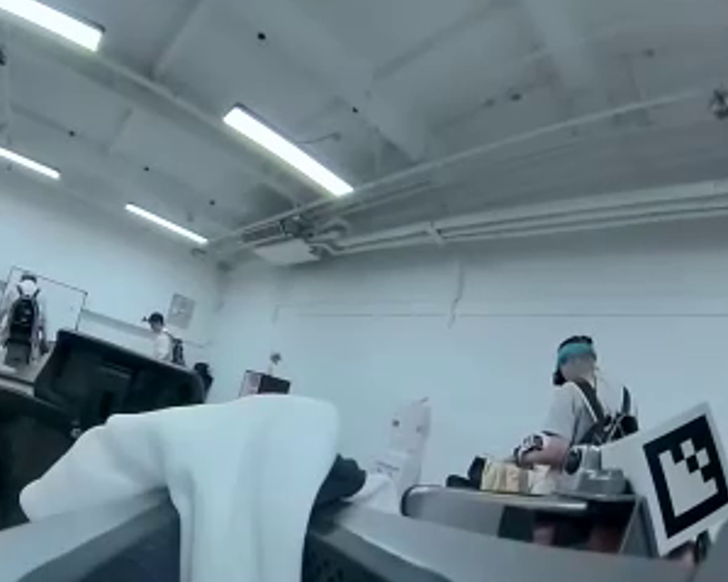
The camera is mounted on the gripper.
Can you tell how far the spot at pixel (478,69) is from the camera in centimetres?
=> around 306 centimetres
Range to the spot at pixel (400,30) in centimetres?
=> around 277 centimetres
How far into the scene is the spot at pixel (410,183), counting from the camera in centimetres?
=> around 417 centimetres
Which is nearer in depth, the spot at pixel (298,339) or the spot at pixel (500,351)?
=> the spot at pixel (500,351)
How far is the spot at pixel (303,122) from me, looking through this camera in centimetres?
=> around 380 centimetres
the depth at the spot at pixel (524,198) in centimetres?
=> around 381 centimetres
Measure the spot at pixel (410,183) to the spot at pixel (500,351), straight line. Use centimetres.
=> around 197 centimetres
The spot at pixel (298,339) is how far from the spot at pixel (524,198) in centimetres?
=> around 320 centimetres
